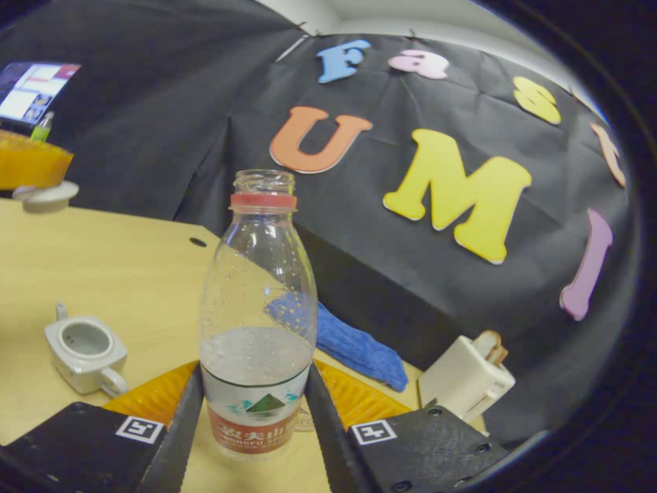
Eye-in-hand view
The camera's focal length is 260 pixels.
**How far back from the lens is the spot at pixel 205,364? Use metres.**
0.097 m or so.

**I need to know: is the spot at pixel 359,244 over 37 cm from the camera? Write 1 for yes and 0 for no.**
1

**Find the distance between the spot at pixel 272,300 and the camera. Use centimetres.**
9.9 cm, roughly.

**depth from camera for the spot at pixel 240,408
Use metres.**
Around 0.094 m.

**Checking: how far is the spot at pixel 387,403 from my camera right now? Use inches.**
3.6 in or so.

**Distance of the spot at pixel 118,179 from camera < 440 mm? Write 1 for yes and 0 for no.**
0

